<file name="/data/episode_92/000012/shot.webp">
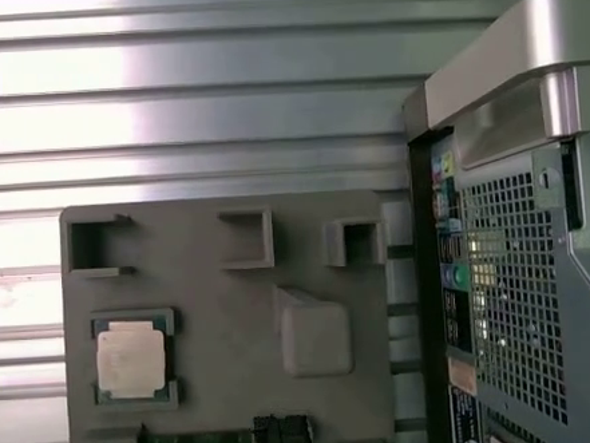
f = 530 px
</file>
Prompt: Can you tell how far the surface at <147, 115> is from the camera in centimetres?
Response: 36.1 cm

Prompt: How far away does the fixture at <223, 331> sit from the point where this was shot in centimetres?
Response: 35.3 cm

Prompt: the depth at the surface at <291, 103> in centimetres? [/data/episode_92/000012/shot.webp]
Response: 37.3 cm

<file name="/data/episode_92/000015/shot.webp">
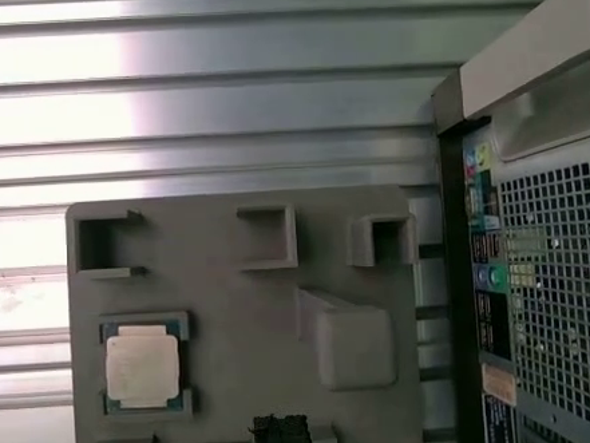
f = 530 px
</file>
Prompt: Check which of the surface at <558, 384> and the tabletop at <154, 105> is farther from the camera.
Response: the tabletop at <154, 105>

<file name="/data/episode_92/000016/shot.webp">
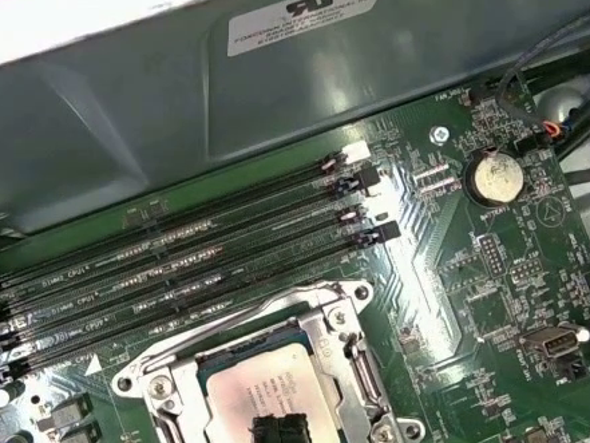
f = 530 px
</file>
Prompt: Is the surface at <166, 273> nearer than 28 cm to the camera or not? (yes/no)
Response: yes

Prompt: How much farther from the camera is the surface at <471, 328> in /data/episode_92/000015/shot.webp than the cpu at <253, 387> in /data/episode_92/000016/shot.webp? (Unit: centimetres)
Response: 15.0 cm

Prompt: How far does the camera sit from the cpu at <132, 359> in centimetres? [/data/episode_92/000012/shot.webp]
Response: 33.0 cm

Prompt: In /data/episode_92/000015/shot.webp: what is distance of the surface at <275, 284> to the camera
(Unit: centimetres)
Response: 33.5 cm

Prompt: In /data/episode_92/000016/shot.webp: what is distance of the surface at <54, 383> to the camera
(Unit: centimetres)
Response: 18.3 cm

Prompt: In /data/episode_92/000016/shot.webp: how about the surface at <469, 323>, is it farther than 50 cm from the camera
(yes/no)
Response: no

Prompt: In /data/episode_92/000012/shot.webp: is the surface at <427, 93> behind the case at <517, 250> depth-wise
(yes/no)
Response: yes

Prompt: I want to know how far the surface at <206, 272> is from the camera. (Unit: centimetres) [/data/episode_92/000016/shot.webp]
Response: 19.5 cm

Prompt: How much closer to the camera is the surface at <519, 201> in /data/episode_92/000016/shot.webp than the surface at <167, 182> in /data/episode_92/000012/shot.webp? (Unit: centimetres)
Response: 14.0 cm

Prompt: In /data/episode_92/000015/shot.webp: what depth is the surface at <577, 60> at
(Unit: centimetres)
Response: 21.0 cm

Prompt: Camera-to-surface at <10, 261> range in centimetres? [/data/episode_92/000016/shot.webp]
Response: 18.4 cm

